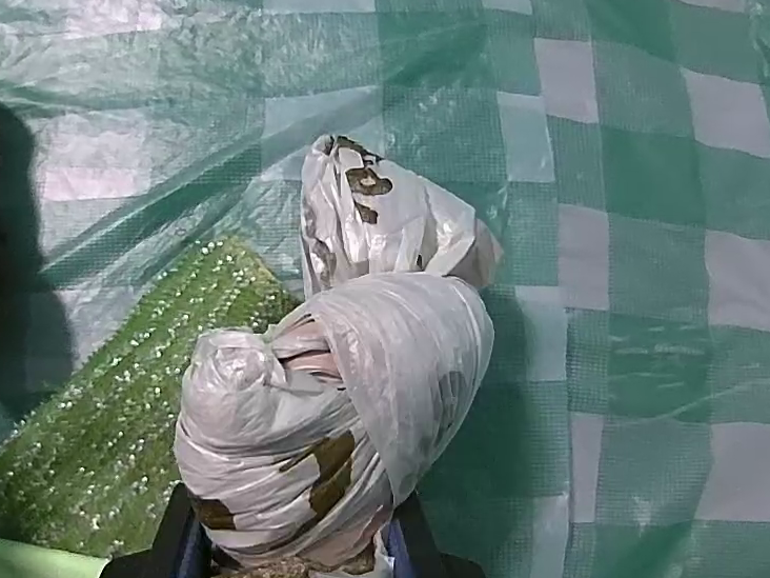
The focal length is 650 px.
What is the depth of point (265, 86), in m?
0.185
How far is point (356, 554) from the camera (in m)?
0.103
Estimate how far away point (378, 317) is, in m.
0.106
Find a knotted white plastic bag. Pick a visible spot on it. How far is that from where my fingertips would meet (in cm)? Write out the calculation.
Where the fingertips would meet: pixel (299, 525), depth ~ 12.9 cm
Knotted white plastic bag: pixel (370, 216), depth ~ 13.0 cm
Ahead = object depth - fingertip depth = 13.0 - 12.9 = 0.1 cm
Right of the fingertips ~ 1.5 cm
Down from the fingertips ~ -6.3 cm
Straight-line distance = sqrt(ahead**2 + right**2 + down**2) = sqrt(0.1**2 + 1.5**2 + (-6.3)**2) = 6.5 cm
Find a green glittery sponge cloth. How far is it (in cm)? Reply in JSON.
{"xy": [84, 478], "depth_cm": 16.0}
